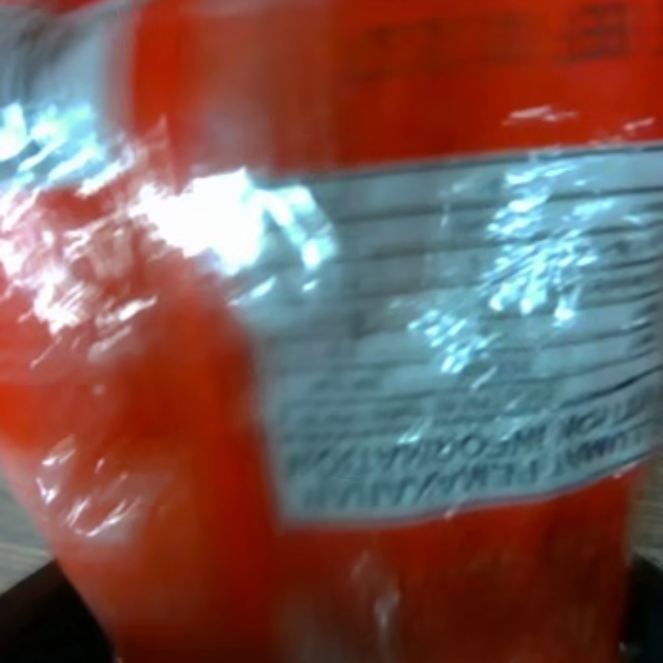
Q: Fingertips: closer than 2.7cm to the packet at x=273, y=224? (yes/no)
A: no
